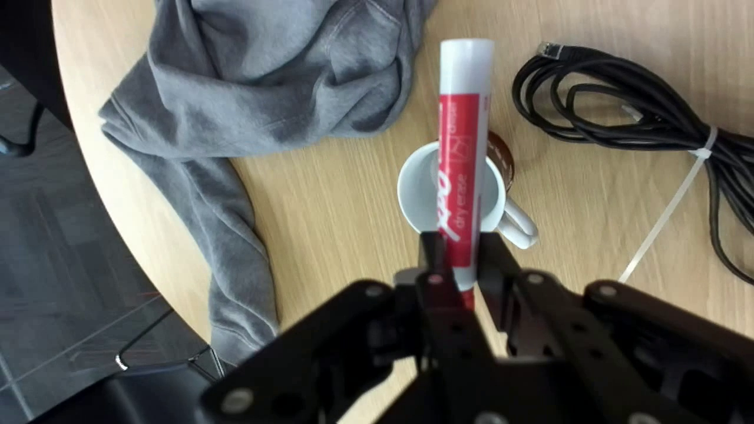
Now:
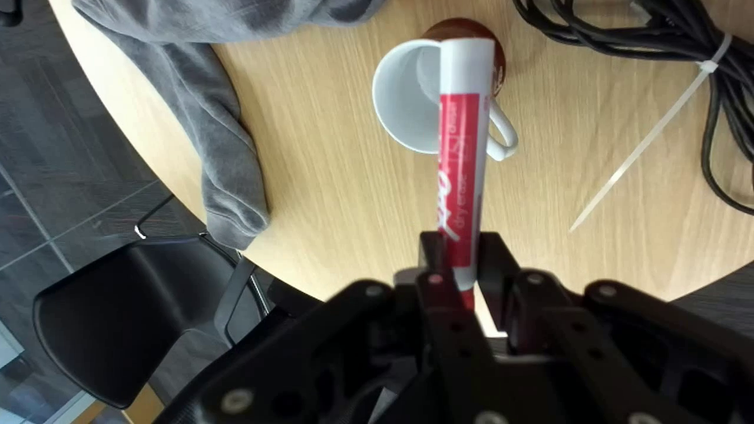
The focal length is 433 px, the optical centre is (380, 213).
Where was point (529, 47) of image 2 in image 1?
[534, 147]
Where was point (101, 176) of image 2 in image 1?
[80, 305]
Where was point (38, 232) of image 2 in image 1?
[1, 373]
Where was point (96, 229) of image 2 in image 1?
[66, 364]
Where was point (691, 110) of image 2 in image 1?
[692, 195]
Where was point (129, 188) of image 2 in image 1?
[110, 316]
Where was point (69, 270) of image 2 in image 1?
[29, 416]
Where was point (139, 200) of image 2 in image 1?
[119, 329]
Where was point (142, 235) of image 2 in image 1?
[124, 366]
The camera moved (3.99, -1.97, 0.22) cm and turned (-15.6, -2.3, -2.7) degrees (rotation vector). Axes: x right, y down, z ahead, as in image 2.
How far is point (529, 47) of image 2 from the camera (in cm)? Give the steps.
Match in image 1: (534, 147)
Lens distortion: small
With the camera's turn undone = (534, 147) rotated by (15.6, 2.3, 2.7) degrees = (574, 24)
Shift in x = 574 - 529 = 45 px
Pixels from centre = 574 - 380 = 194 px
Depth = (focal length * move right - pixels from centre * move ahead) / shift = (433 * 3.99 - 194 * 0.22) / 45 = (1727.67 - 42.68) / 45 = 1684.99 / 45 = 37.4 cm
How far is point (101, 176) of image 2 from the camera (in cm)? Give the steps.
Match in image 1: (80, 305)
Lens distortion: small
With the camera's turn undone = (80, 305) rotated by (15.6, 2.3, 2.7) degrees = (108, 172)
Shift in x = 108 - 101 = 7 px, too small to triangulate
Depth ≈ 218.4 cm
